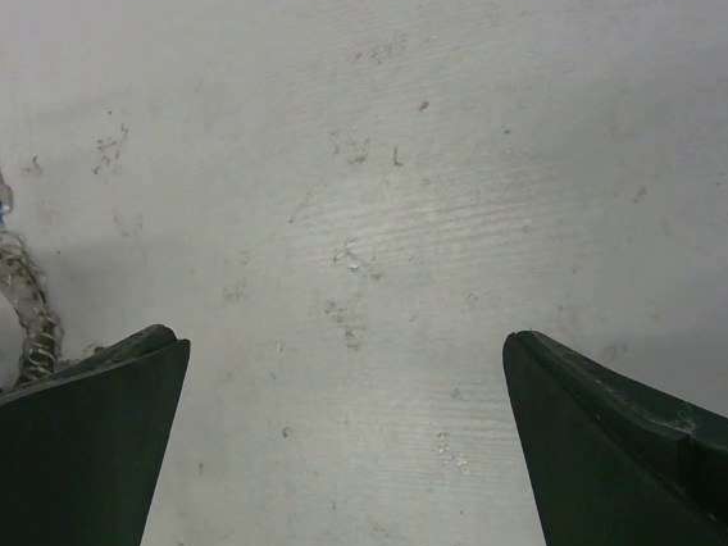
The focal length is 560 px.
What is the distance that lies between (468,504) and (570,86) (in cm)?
19.9

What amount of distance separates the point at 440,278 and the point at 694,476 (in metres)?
0.206

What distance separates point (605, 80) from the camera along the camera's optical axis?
24.3 cm

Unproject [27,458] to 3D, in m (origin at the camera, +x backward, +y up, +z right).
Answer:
(-0.075, -0.025, -0.046)

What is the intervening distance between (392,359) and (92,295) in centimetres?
20.4

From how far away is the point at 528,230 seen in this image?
25.6cm

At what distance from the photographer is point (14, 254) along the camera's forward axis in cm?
37.8

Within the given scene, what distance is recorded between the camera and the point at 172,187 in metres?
0.328

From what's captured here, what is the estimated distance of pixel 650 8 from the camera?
0.236 metres

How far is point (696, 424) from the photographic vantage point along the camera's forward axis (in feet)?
0.258

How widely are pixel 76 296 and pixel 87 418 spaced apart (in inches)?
11.83

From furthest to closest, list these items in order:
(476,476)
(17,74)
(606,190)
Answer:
1. (17,74)
2. (476,476)
3. (606,190)

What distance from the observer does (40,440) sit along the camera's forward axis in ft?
0.258

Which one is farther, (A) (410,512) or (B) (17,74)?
(B) (17,74)

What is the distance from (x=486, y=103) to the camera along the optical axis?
0.857ft

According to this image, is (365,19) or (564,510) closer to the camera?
(564,510)

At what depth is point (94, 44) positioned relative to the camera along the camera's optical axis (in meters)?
0.349

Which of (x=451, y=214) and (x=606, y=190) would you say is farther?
(x=451, y=214)

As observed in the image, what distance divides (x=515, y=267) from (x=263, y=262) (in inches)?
5.29

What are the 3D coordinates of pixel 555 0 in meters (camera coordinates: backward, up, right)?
(-0.249, 0.123, 0.086)

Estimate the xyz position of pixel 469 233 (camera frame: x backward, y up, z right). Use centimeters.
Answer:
(-26.5, 1.9, 5.0)

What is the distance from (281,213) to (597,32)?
0.574 feet

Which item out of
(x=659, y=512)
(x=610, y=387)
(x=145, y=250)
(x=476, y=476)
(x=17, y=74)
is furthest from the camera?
(x=17, y=74)
